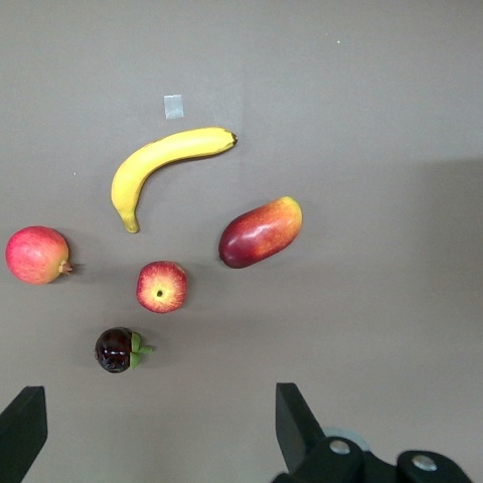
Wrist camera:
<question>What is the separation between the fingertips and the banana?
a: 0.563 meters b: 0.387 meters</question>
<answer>b: 0.387 meters</answer>
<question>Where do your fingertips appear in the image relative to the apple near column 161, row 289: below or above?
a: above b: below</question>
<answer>b: below</answer>
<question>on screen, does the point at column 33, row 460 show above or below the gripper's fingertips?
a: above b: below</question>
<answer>b: below</answer>
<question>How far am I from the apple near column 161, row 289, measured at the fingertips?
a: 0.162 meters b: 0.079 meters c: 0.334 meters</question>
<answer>c: 0.334 meters</answer>
